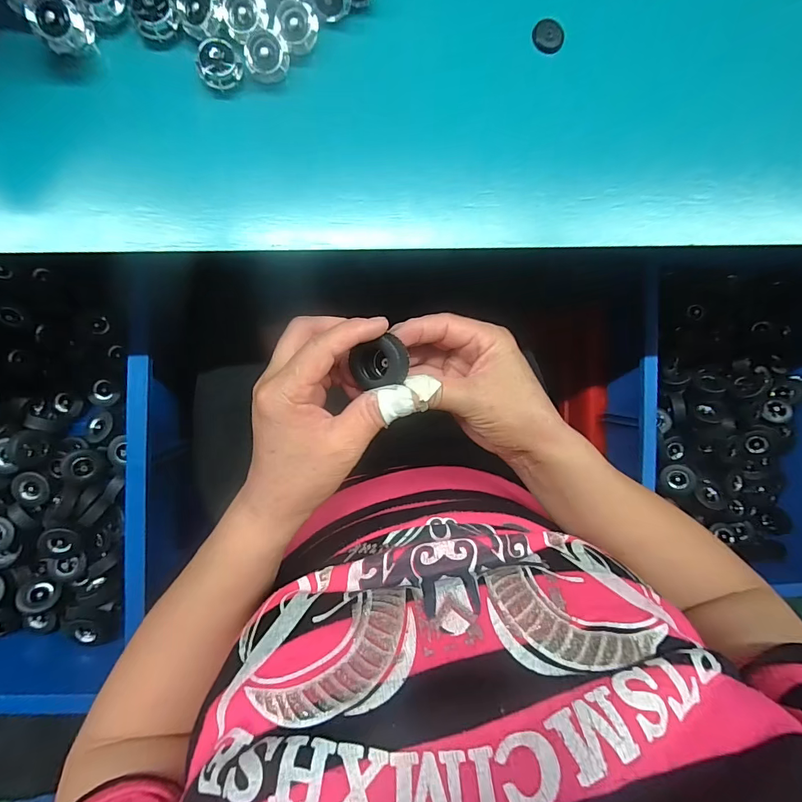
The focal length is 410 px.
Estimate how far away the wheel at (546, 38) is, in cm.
27.8
